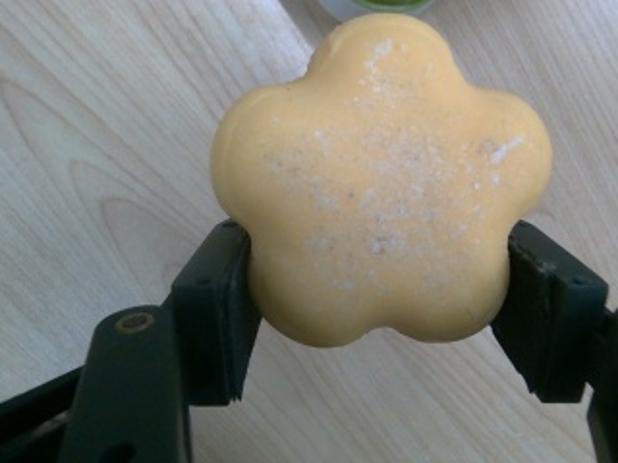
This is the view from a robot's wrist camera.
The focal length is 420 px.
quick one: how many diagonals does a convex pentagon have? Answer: five
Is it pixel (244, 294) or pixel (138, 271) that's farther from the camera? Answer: pixel (138, 271)
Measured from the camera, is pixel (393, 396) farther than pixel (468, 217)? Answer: yes
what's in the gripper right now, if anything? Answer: a yellow-orange flower-shaped object
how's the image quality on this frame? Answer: a bit soft and grainy
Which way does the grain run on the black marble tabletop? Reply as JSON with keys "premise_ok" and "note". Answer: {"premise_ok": false, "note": "The surface is light wood grain, not black marble."}
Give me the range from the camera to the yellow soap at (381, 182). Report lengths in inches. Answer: 2.7 inches
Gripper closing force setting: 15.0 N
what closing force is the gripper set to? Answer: The gripper's closing force is set to 15.0 N.
